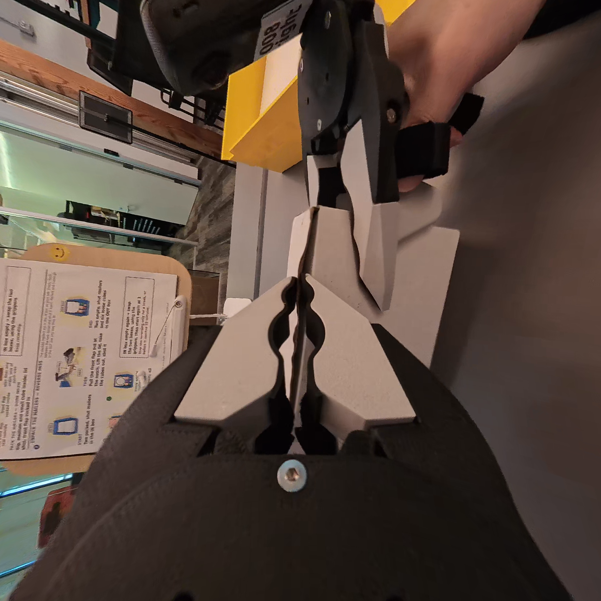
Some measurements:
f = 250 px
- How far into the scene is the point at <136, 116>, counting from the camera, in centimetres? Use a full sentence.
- Looking through the camera, the point at <136, 116> is about 230.1 cm away.
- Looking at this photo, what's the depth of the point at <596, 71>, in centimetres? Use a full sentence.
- The range from the camera to the point at <596, 71> is 14.9 cm.
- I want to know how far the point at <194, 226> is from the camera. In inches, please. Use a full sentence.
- The distance from the camera to the point at <194, 226> is 160.8 in.
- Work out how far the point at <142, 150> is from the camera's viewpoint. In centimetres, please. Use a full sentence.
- The camera sees the point at <142, 150> at a depth of 343.6 cm.
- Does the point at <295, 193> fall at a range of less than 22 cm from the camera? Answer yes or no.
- no
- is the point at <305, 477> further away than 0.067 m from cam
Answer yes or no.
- no
